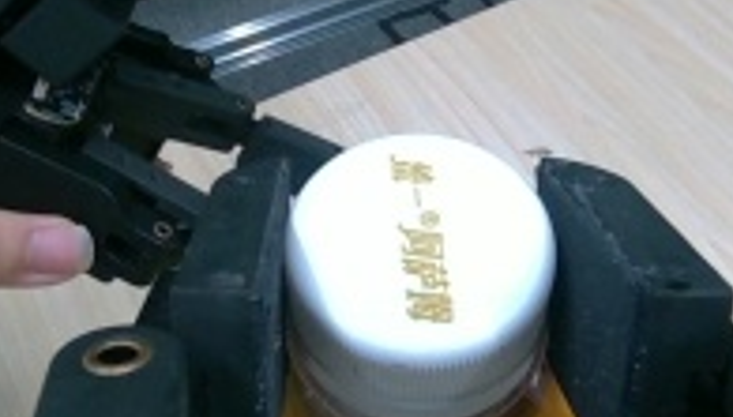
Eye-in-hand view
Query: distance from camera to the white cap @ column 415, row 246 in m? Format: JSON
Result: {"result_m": 0.07}
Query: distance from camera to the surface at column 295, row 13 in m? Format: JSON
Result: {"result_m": 1.34}
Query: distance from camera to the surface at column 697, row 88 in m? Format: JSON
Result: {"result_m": 0.49}
